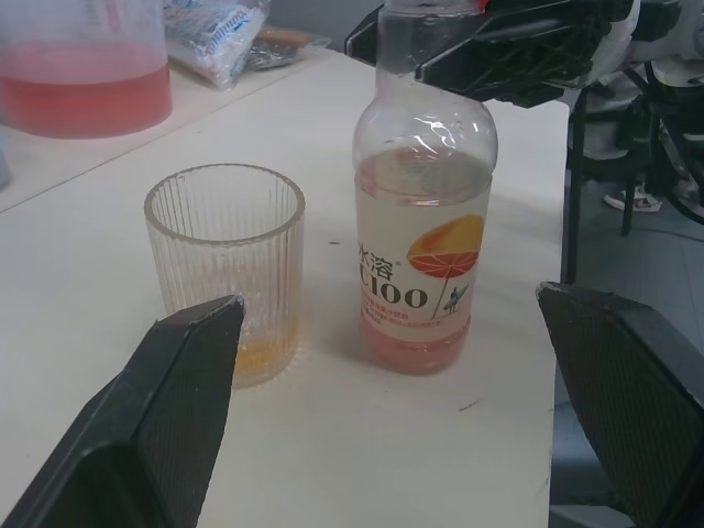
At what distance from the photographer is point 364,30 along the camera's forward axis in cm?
18.4

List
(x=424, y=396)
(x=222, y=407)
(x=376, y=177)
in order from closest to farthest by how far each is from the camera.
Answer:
(x=222, y=407) < (x=376, y=177) < (x=424, y=396)

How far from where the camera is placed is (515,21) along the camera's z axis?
135 mm

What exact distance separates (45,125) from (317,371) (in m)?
0.362

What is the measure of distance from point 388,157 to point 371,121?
17 mm

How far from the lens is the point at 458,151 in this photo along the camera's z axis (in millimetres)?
161

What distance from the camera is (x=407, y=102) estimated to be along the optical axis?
16.0cm

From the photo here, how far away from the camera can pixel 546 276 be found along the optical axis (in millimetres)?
313

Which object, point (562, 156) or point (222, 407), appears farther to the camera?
point (562, 156)

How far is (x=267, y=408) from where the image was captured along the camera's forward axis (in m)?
0.210

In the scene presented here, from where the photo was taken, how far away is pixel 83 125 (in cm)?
40.0

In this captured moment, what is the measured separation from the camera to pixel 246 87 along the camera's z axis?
1.819 feet

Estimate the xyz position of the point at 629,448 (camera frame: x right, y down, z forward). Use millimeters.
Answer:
(45, 30, 70)

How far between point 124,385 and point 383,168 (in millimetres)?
130

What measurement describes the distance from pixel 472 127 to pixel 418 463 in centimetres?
14.6

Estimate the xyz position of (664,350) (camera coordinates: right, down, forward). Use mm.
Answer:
(48, 13, 65)

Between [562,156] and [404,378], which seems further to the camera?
[562,156]
